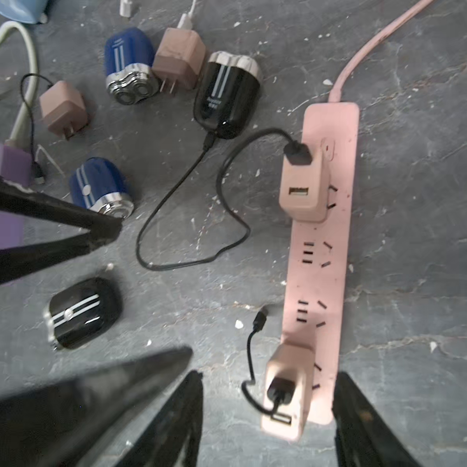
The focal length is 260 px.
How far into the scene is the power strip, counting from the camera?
Close to 8 inches.
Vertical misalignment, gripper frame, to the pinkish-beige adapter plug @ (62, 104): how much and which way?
It's 3 inches up.
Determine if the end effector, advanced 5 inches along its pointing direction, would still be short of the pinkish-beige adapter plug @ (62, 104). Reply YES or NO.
YES
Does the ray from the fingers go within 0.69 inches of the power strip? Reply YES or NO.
NO
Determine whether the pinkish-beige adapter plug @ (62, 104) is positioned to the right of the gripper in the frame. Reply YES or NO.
NO
